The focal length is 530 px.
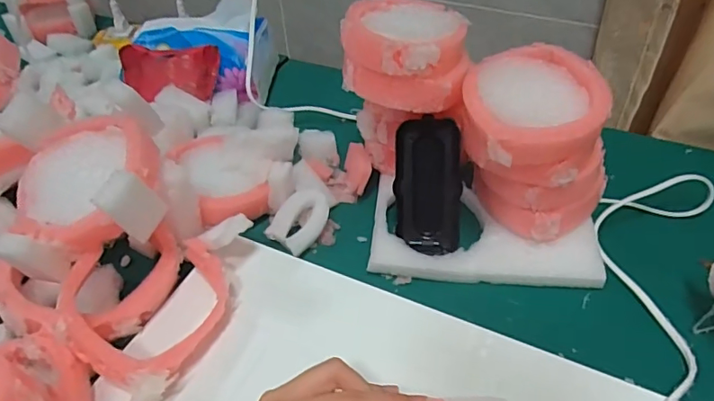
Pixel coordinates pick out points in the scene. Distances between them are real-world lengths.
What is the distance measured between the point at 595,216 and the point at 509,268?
0.09 metres

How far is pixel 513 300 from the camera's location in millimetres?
400

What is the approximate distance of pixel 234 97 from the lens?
1.812 ft

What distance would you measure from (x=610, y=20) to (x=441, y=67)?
276 mm

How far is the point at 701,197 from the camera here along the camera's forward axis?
0.44m

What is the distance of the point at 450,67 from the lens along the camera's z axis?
15.34 inches

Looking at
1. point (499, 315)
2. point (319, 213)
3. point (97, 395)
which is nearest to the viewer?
point (97, 395)

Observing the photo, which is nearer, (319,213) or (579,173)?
(579,173)

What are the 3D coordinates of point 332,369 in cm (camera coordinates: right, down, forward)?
(-1.3, 9.2, 28.8)

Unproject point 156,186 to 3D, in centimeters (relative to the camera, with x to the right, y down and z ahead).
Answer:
(-14.2, -1.0, 37.4)

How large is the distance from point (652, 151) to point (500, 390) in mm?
316

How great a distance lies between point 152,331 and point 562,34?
0.54 metres

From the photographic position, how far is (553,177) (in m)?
0.37

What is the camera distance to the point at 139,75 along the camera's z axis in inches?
21.12

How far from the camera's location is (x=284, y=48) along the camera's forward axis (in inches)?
32.49

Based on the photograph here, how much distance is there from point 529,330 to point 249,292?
0.21 m

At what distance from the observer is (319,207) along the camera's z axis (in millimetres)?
446

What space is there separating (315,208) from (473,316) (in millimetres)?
156

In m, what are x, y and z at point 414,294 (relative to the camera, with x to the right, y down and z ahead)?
(0.044, 0.072, 0.406)

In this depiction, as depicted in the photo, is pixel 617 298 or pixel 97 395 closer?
pixel 97 395

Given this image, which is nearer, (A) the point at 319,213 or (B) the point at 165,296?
(B) the point at 165,296

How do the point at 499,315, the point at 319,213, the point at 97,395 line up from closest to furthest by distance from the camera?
the point at 97,395
the point at 499,315
the point at 319,213

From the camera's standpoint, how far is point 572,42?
605 millimetres
